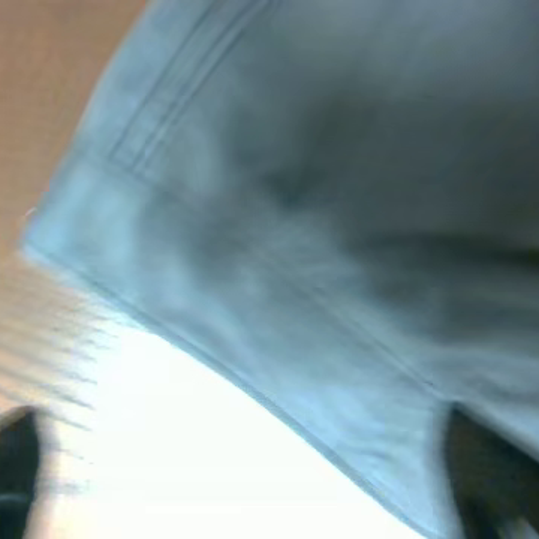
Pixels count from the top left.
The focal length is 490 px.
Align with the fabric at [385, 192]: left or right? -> Right.
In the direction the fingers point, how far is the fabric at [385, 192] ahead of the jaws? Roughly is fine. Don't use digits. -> Two inches.
